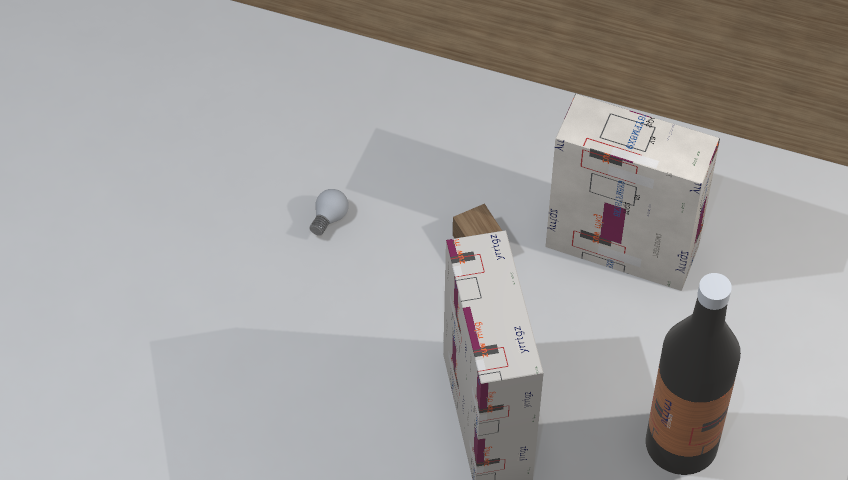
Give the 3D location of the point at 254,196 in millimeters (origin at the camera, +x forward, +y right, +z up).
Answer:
(2430, -191, 49)

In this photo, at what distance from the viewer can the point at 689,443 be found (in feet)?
7.150

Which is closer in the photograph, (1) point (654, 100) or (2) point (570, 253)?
(2) point (570, 253)

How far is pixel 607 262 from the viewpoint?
2.371 m

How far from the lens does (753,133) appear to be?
3602mm

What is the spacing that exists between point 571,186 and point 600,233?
0.078 metres

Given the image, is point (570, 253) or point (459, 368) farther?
point (570, 253)

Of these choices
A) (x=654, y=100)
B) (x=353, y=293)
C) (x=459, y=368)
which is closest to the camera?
(x=459, y=368)

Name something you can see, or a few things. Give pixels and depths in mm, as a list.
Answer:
- box [629, 191]: 2251 mm

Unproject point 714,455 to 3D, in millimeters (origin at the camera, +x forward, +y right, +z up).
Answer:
(2234, 301, -223)

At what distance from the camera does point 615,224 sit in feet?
7.572

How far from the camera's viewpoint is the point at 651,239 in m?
2.305

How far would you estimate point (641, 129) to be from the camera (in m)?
2.232

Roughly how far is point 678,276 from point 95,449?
2.133ft

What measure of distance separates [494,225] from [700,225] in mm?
224

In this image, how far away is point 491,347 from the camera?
2.062m

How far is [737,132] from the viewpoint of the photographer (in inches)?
141.85

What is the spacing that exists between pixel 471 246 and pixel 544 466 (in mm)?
267
